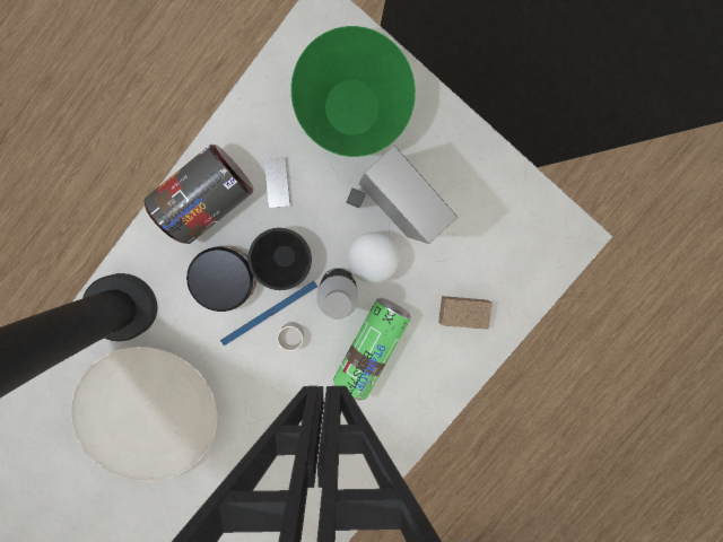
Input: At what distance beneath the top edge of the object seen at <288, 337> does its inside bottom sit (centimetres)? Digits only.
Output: 2.0
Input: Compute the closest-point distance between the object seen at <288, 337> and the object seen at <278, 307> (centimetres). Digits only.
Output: 2.0
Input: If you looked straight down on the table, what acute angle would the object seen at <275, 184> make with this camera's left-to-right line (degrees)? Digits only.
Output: 86
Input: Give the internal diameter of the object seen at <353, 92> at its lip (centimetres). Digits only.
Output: 14.1
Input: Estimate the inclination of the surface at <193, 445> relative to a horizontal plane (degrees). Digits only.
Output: 23
